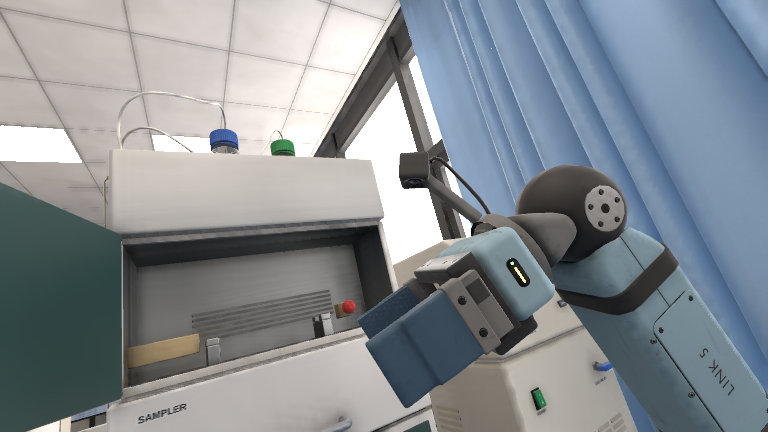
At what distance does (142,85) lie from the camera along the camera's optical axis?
2072 millimetres

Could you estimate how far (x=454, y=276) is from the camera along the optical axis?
193 mm

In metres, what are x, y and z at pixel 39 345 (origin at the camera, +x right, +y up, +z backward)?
(-0.275, -0.103, -0.260)

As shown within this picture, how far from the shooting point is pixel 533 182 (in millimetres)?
259

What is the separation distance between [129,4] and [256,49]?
24.41 inches

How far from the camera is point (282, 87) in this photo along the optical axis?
2371 millimetres

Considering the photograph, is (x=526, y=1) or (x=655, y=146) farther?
(x=526, y=1)

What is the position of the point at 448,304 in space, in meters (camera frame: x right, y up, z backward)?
(0.035, -0.048, -0.176)

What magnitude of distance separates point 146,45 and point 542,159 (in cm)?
214.3

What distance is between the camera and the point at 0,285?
0.24 m

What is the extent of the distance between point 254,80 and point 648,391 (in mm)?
2513

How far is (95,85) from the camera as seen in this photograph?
78.43 inches

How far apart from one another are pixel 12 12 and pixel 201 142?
4.203 feet

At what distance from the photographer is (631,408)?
1.00m

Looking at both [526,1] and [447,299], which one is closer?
[447,299]

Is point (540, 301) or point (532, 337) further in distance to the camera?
point (532, 337)

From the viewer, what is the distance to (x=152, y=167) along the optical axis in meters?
0.45

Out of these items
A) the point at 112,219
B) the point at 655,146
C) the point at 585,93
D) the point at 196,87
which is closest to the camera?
the point at 112,219

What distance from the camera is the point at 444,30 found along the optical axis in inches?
65.35

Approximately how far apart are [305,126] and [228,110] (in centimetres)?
63.7

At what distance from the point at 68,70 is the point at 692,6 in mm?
2802

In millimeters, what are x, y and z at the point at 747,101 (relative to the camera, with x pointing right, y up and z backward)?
(860, 271, -771)

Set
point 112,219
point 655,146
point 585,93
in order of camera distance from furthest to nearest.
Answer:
1. point 585,93
2. point 655,146
3. point 112,219
